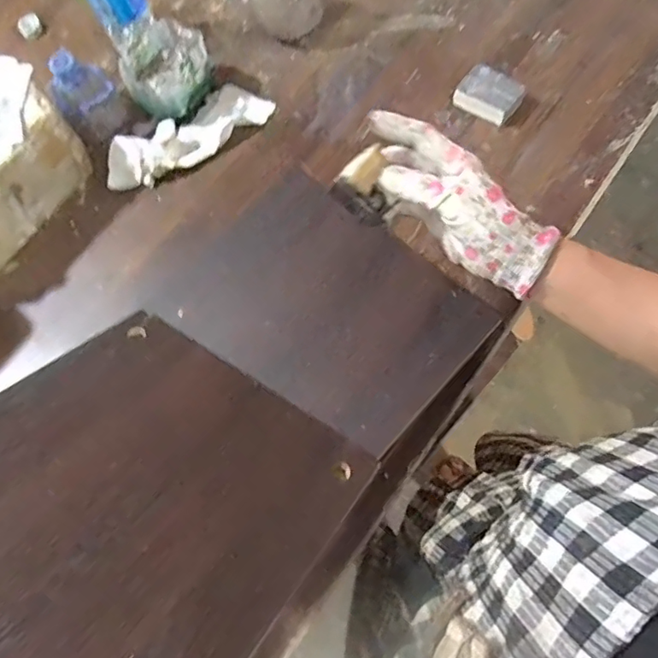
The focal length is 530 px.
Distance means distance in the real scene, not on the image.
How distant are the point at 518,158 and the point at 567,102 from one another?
0.113 m

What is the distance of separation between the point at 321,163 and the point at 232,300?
0.197 metres

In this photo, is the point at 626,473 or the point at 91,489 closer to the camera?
the point at 626,473

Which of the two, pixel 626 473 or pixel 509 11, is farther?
pixel 509 11

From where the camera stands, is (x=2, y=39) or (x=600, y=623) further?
(x=2, y=39)

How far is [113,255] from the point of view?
632 millimetres

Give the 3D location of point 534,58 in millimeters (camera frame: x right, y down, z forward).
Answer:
(266, -349, 697)

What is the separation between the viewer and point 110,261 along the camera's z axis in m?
0.630

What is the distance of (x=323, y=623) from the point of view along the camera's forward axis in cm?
118.2

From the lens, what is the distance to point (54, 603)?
30.6 centimetres

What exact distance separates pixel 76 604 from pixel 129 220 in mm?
454

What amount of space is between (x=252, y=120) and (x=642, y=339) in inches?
20.16

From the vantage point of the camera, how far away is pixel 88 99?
0.654m

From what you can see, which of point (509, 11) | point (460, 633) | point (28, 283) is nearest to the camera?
point (460, 633)

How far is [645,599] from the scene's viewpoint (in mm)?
198

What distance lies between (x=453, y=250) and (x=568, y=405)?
102.8 centimetres

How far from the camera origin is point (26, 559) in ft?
1.063

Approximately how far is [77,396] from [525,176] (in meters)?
0.558

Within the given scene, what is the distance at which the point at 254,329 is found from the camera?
25.50 inches

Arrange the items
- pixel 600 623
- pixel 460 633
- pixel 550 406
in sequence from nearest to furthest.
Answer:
pixel 600 623, pixel 460 633, pixel 550 406

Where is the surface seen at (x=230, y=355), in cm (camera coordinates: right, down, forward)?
(-12.0, 3.3, 64.1)

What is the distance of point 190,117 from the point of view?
2.272 feet

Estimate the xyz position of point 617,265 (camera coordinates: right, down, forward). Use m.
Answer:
(0.207, -0.045, 0.382)
